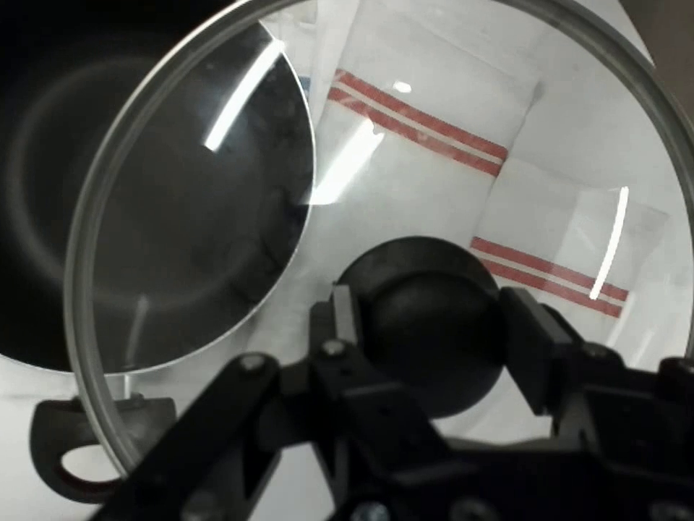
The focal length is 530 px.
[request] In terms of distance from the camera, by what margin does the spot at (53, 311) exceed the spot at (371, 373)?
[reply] That's about 25.1 cm.
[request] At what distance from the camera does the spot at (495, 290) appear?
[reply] Depth: 16.5 cm.
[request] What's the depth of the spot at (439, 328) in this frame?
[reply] Roughly 15.4 cm.
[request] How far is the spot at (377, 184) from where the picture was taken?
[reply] Maybe 42.0 cm.
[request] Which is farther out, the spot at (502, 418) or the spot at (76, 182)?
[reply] I think the spot at (502, 418).
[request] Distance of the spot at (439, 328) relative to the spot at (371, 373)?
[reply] The distance is about 4.3 cm.
